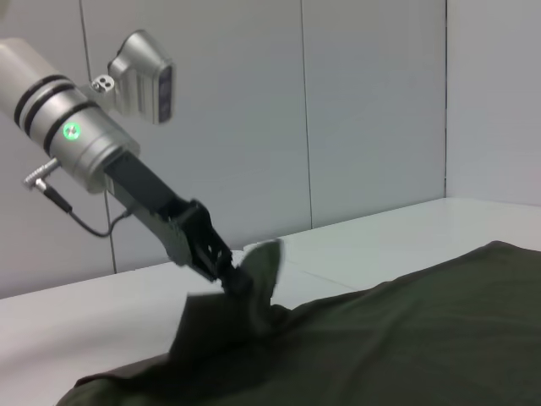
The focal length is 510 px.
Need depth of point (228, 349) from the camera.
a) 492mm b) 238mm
a) 492mm
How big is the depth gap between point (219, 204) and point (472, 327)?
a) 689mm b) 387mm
b) 387mm
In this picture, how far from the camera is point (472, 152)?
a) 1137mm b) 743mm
a) 1137mm
